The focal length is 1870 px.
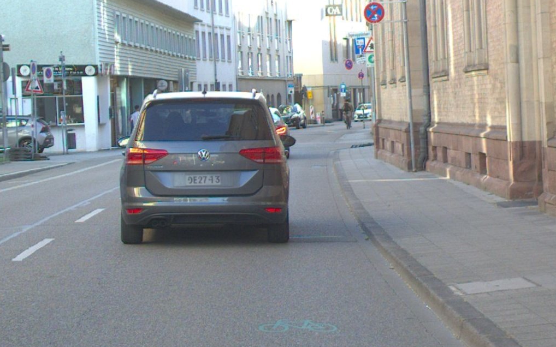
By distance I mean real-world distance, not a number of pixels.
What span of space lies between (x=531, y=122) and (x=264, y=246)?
5653 millimetres

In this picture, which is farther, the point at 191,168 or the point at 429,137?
the point at 429,137

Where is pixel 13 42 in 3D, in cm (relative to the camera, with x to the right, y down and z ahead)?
(-991, -487, 7001)

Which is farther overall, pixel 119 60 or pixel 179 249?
pixel 119 60

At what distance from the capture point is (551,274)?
14.5 meters

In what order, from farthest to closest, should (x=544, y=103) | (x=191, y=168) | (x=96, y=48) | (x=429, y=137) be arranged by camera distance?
(x=96, y=48)
(x=429, y=137)
(x=544, y=103)
(x=191, y=168)

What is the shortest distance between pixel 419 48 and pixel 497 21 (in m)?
10.4

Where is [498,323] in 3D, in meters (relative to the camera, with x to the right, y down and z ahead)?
(1.39, 0.94, 11.83)

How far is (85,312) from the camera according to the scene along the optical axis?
13443 millimetres

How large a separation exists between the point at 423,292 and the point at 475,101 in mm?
15772

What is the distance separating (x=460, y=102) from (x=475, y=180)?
3689mm

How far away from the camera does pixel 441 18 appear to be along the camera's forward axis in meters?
35.1

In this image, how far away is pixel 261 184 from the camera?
733 inches

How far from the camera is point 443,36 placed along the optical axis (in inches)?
1386

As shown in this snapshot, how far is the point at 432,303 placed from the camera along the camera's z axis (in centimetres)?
1419

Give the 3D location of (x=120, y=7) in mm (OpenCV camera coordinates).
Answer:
(-5993, -6279, 71274)

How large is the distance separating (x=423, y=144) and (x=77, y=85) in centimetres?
3379

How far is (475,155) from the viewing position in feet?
98.3

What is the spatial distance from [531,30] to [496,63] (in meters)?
4.06

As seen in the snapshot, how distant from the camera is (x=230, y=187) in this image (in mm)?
18599

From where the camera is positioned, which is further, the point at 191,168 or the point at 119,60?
the point at 119,60

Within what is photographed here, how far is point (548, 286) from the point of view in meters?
13.6

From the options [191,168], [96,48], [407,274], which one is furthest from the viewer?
[96,48]
